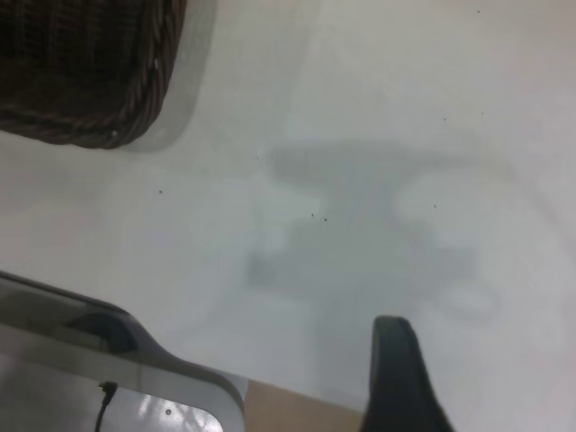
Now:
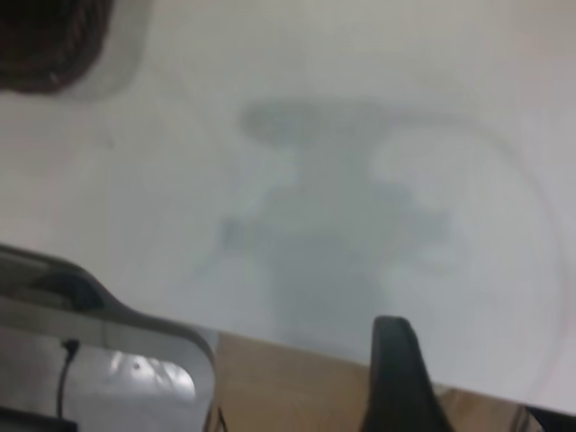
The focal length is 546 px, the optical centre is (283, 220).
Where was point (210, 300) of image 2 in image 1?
[243, 348]
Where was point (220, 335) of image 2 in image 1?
[249, 383]
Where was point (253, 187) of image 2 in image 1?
[291, 239]
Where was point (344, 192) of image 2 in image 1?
[380, 248]
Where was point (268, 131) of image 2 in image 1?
[308, 186]
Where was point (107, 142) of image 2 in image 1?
[155, 191]
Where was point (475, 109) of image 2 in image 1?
[514, 172]
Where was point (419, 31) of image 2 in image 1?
[460, 96]
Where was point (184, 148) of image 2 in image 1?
[227, 199]
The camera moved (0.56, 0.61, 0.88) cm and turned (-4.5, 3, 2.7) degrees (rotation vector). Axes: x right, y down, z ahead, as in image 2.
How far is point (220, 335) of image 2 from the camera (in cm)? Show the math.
In image 1: (249, 383)
Lens distortion: small
Without the rotation = (249, 383) rotated by (4.5, -3, -2.7) degrees = (228, 340)
Disparity in x = 228 − 220 = 8 px, too small to triangulate
Depth ≈ 39.2 cm
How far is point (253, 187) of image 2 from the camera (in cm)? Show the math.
In image 1: (291, 239)
Lens distortion: small
Without the rotation = (291, 239) rotated by (4.5, -3, -2.7) degrees = (262, 196)
Disparity in x = 262 − 253 = 9 px, too small to triangulate
Depth ≈ 37.3 cm
